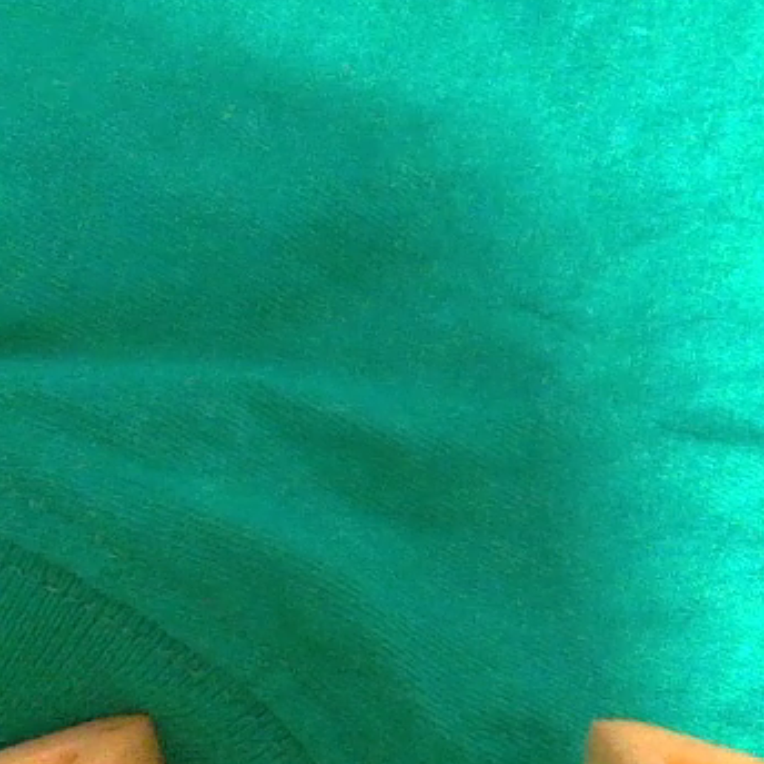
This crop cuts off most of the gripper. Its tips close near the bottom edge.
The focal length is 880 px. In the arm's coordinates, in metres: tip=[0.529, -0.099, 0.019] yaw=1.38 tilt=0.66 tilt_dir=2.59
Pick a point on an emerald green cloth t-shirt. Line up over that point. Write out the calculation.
Emerald green cloth t-shirt: pixel (385, 347)
Going straight down, the gripper lands at: (368, 760)
Offset right in the image ≈ 0.004 m
Offset up in the image ≈ 0.048 m
Image right, in the arm's axes = (cos(yaw), sin(yaw)) = (cos(1.38), sin(1.38)) = (0.190, 0.982)
Image up, in the arm's axes = (-sin(yaw), cos(yaw)) = (-0.982, 0.190)
Move = offset right * image right + offset up * image up = 0.004 * (0.190, 0.982) + 0.048 * (-0.982, 0.190) = (-0.046, 0.013) m
Target = tip + move = (0.529, -0.099) + (-0.046, 0.013) = (0.483, -0.086) m
Distance to move = sqrt((-0.046)^2 + 0.013^2) = 0.048 m
Lined up before the move (within 0.02 m)? 0.048 >= 0.02, so no
